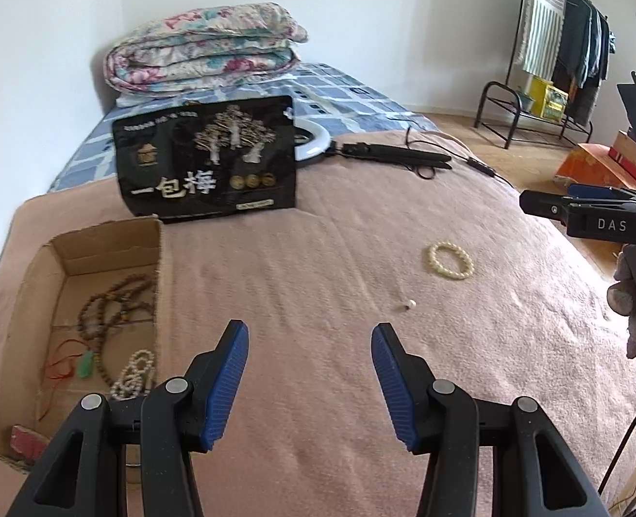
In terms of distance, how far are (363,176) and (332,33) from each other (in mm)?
1353

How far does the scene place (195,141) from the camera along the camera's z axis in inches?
12.75

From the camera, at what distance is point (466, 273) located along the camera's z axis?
1.088ft

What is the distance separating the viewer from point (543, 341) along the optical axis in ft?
0.88

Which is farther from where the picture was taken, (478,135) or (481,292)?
(478,135)

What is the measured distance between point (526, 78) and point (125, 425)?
253.2cm

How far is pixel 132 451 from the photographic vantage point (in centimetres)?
16.9

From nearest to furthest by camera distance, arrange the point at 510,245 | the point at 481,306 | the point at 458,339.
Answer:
the point at 458,339 → the point at 481,306 → the point at 510,245

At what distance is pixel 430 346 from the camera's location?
26.7 centimetres

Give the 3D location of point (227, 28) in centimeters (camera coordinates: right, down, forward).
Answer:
(-29.6, -77.0, 75.0)

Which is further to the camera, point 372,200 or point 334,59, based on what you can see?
point 334,59

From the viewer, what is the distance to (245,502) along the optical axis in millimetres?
163

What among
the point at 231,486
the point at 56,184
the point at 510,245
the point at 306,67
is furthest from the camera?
the point at 306,67

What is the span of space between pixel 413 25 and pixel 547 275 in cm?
176.2

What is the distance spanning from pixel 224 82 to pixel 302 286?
3.133ft

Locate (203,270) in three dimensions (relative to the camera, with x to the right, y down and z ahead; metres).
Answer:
(-0.127, 0.014, 0.316)

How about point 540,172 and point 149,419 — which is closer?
point 149,419

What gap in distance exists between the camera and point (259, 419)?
0.695 ft

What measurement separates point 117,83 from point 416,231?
40.95 inches

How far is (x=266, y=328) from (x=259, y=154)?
210 millimetres

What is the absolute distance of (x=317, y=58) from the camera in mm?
1374

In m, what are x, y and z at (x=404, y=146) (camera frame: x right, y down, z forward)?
(0.179, -0.228, 0.565)

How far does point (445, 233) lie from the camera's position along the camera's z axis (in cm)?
38.6
